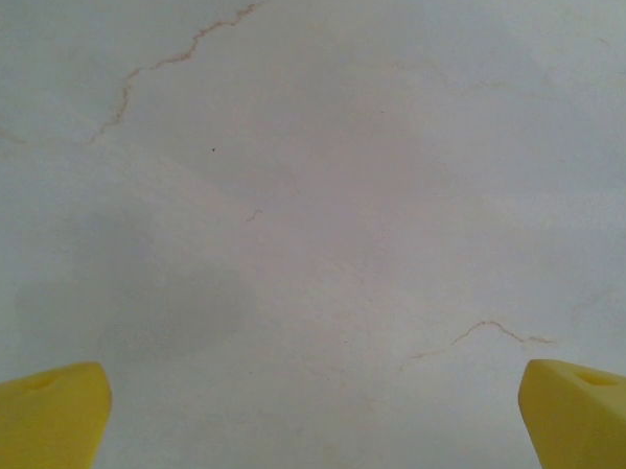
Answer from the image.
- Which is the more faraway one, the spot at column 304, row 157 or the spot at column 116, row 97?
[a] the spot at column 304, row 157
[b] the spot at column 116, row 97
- a
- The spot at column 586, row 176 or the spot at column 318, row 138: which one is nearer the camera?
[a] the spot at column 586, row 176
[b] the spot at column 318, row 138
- b
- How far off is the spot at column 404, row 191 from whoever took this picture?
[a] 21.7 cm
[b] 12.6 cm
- a
